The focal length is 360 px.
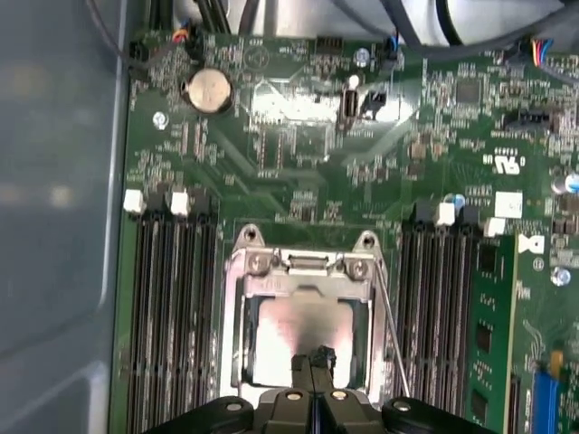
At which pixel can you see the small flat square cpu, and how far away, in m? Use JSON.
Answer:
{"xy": [288, 337], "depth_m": 0.163}

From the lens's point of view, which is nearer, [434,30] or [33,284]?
[33,284]

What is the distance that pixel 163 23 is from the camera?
0.614ft

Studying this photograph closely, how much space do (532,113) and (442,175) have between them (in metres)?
0.047

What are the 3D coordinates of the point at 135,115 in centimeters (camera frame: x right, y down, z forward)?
(-7.4, -5.2, 17.3)

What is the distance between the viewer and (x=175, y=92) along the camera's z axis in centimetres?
17.3

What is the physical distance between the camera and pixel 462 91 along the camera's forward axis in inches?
6.76

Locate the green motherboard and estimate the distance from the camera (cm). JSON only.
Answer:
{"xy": [298, 154], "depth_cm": 17.2}

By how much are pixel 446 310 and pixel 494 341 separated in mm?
25

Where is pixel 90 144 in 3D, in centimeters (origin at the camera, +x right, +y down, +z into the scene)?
(-8.3, -3.3, 14.9)

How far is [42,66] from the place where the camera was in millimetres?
119

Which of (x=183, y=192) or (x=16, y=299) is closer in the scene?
(x=16, y=299)

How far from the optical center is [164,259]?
0.554ft

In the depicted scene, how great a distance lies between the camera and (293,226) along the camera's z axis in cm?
17.2

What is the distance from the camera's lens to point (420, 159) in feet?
0.562

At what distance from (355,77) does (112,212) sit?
12.7cm

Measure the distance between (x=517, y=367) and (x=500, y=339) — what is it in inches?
1.75

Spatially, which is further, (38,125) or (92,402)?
(92,402)

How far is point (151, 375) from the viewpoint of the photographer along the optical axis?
16.9cm
